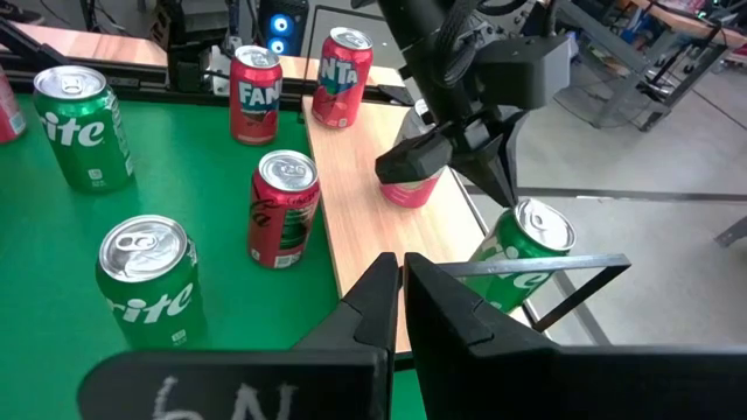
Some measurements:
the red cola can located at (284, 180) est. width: 2.4 inches.
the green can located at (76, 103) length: 5.1 inches.
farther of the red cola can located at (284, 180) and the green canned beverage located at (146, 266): The red cola can.
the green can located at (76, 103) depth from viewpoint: 13.5 inches.
